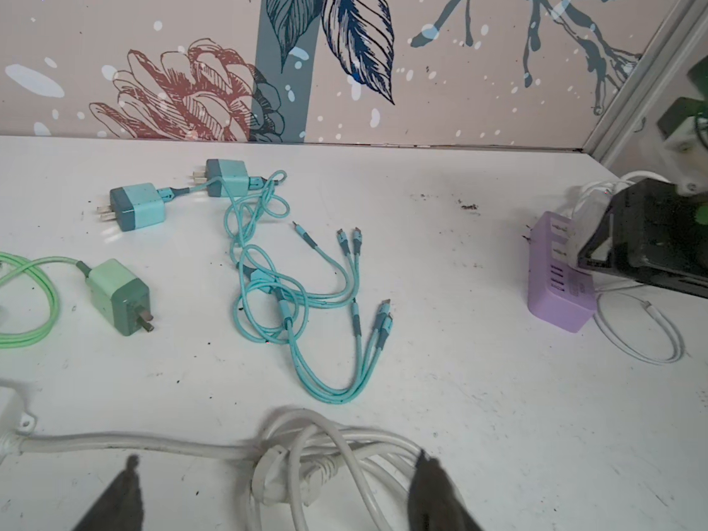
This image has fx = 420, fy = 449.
Input: i need the depth for the surface at [151, 388]
Output: Looks like 29.5 cm.
Input: Calculate the distance from the surface at [151, 388] to the surface at [507, 83].
Output: 68.8 cm
Input: please estimate depth for the surface at [25, 386]
Output: I'd say 26.5 cm.
Input: Say how far the surface at [25, 386] is from the surface at [562, 315].
Output: Just about 47.7 cm.
Input: What's the z-distance of the surface at [558, 385] from the camera?
Output: Roughly 42.3 cm.
Input: Which is farther out, the surface at [410, 98] or the surface at [466, 259]?
Output: The surface at [410, 98] lies farther out.
